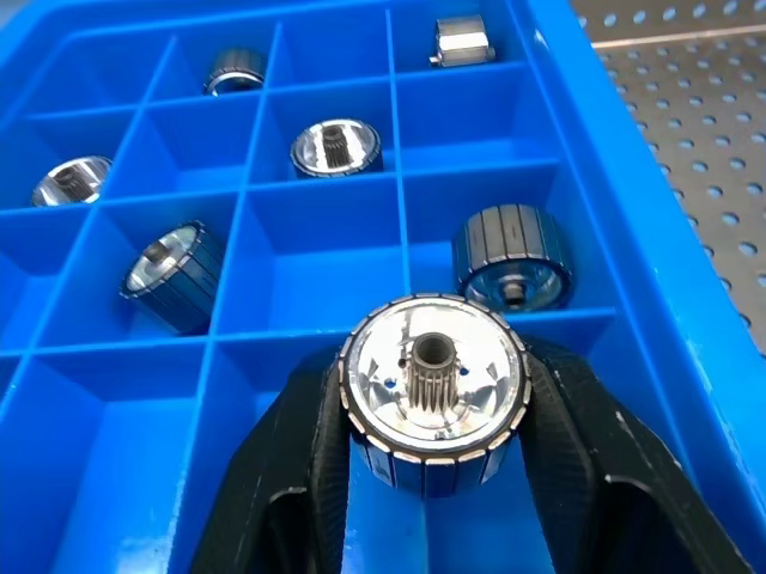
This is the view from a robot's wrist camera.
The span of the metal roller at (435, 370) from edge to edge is 1.3 in.
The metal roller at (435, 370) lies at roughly 3.2 in from the camera.
